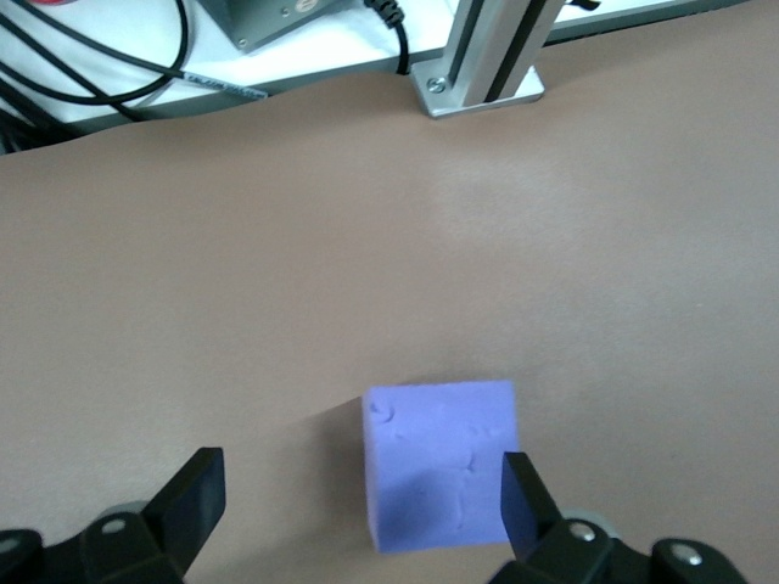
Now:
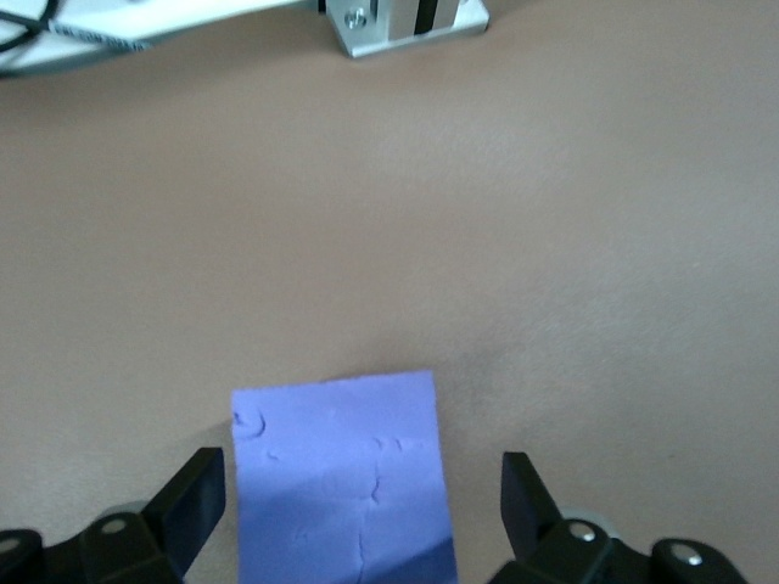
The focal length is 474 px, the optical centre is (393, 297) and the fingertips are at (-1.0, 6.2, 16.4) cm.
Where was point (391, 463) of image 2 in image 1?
[483, 445]
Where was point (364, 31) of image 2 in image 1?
[442, 95]
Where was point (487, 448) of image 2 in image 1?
[532, 441]
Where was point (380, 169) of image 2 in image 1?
[452, 212]
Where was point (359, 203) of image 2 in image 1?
[435, 239]
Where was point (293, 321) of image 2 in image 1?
[383, 332]
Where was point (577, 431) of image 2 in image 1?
[600, 432]
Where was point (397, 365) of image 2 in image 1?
[464, 372]
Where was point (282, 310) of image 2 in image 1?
[375, 322]
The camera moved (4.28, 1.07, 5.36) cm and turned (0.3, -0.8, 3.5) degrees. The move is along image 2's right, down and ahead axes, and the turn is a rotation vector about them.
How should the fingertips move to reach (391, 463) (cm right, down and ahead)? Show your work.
In image 1: (483, 445)
Lens distortion: small
Corrected for the turn = (483, 445) rotated by (-0.3, 0.8, -3.5) degrees = (499, 442)
Shift in x = 499 - 391 = 108 px
Pixels from centre = 499 - 393 = 106 px
Depth = (focal length * move right - pixels from centre * move ahead) / shift = (474 * 4.28 - 106 * 5.36) / 108 = (2028.72 - 568.16) / 108 = 1460.56 / 108 = 13.5 cm
Right of the camera = (x - centre x) * depth / focal length = (391 - 393) * 13.5 / 474 = -0.1 cm
Down from the camera = (y - centre y) * depth / focal length = (463 - 297) * 13.5 / 474 = 4.7 cm
From the fingertips = (right, down, depth) - fingertips = (-0.1, 4.7, 13.5) - (-1.0, 6.2, 16.4) = (0.9, -1.5, -2.9) cm
Between the fingers? maybe
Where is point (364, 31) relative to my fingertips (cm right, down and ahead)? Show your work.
In image 1: (442, 95)
Lens distortion: small
Corrected for the turn = (442, 95) rotated by (-0.3, 0.8, -3.5) degrees = (436, 95)
Shift in x = 436 - 364 = 72 px
Pixels from centre = 436 - 393 = 43 px
Depth = (focal length * move right - pixels from centre * move ahead) / shift = (474 * 4.28 - 43 * 5.36) / 72 = (2028.72 - 230.48) / 72 = 1798.24 / 72 = 25.0 cm
Right of the camera ~ -1.5 cm
Down from the camera ~ -14.2 cm
From the fingertips = (right, down, depth) - fingertips = (-1.5, -14.2, 25.0) - (-1.0, 6.2, 16.4) = (-0.5, -20.4, 8.6) cm
Between the fingers? no
